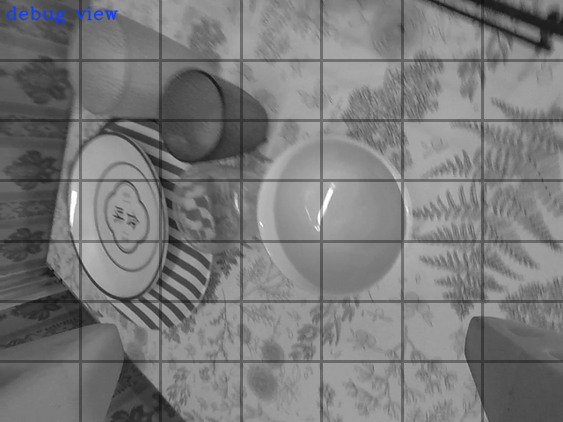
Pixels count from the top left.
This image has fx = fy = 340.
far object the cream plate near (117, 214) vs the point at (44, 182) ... point at (44, 182)
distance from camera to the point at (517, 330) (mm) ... 81
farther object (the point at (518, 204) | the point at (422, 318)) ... point at (422, 318)
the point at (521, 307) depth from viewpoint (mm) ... 238
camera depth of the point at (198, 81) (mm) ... 262
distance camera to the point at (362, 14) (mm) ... 269
